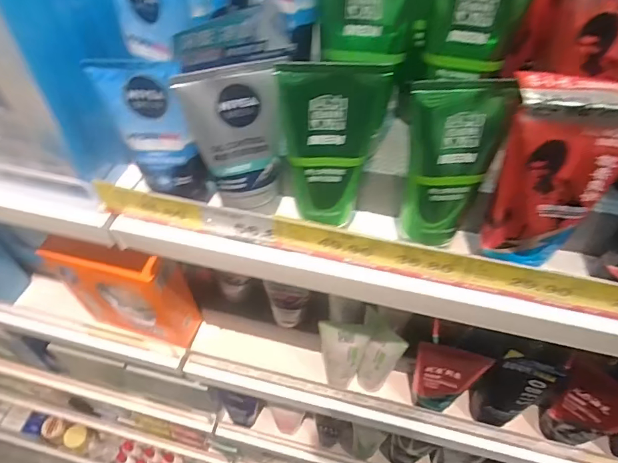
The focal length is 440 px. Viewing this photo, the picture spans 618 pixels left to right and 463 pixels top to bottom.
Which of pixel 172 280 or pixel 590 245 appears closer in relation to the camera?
pixel 590 245

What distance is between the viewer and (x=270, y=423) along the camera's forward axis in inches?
32.19

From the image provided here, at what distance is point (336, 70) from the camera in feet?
0.86

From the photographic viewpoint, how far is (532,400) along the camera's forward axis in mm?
478

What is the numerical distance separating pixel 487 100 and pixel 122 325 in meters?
0.53

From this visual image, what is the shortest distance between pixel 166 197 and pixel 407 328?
34.3 centimetres

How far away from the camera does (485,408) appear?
52.7 cm

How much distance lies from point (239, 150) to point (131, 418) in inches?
37.51

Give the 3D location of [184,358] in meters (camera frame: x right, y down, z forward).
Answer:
(-0.169, 0.172, 0.595)

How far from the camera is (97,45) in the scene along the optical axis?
34.8 cm

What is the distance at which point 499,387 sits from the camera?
51.4cm

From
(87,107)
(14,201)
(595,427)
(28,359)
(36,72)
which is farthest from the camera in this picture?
(28,359)

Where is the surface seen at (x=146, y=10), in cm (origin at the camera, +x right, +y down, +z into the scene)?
(-10.9, -14.8, 29.3)

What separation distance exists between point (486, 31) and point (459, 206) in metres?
0.11

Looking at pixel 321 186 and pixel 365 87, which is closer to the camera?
pixel 365 87

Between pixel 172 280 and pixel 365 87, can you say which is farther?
pixel 172 280

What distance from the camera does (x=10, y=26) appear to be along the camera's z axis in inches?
10.48

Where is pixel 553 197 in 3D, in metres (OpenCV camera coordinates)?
(0.150, -0.021, 0.275)

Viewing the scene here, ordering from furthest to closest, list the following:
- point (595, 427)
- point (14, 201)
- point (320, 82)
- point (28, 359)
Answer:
point (28, 359), point (595, 427), point (14, 201), point (320, 82)

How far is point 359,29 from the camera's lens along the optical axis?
11.23 inches

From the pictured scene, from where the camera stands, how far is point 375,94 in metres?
0.27

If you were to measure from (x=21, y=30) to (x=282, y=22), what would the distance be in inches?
6.52

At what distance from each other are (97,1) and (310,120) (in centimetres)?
20.8
